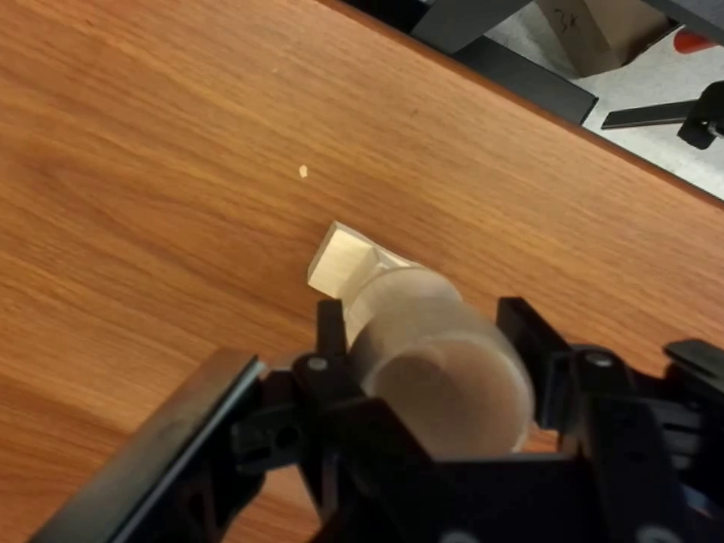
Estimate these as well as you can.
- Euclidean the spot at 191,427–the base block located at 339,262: 0.157 meters
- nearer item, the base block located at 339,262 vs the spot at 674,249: the base block located at 339,262
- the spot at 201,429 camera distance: 0.098 meters
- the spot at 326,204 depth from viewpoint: 0.277 meters
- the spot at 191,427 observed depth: 0.099 meters
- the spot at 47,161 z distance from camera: 0.259 meters
